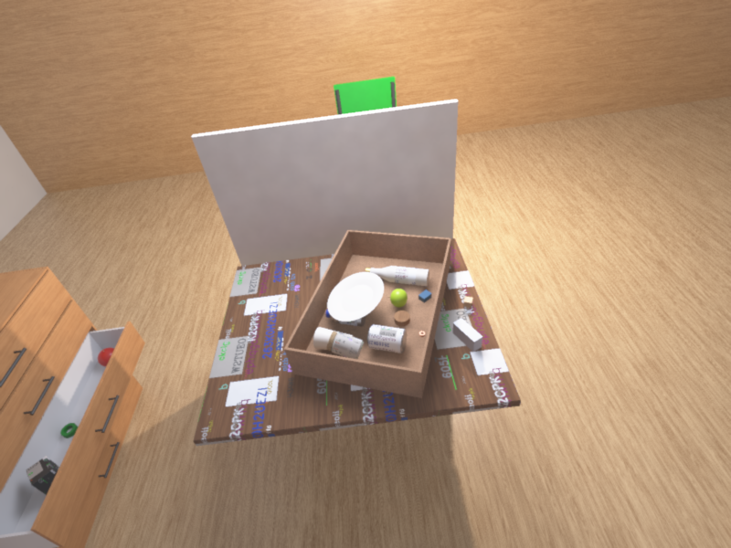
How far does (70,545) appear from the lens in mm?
1514

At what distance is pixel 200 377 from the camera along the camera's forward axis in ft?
7.024

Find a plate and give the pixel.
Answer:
(355, 296)

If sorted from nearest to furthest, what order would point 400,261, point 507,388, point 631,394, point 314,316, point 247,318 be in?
point 507,388
point 314,316
point 247,318
point 400,261
point 631,394

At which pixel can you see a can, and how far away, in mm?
(386, 339), 1266 mm

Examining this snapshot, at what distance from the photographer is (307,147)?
4.933 feet

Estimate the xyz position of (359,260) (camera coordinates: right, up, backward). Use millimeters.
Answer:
(-24, 53, -1672)

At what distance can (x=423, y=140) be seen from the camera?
4.978 feet

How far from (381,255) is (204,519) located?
1233 millimetres

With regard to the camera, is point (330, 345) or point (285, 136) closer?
point (330, 345)

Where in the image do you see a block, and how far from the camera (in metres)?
(467, 334), 1.271 metres

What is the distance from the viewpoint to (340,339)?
4.030 feet

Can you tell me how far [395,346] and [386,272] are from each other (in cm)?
34.3

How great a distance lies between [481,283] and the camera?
244.4cm

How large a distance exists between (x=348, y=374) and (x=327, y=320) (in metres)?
0.283

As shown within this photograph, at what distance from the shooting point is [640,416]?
5.714ft

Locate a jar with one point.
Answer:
(344,345)

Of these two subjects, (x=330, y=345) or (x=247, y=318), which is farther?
(x=247, y=318)

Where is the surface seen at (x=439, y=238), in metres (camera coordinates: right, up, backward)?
(0.269, 0.129, -1.534)

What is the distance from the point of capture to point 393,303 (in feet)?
4.681

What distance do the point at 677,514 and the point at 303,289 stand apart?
60.65 inches
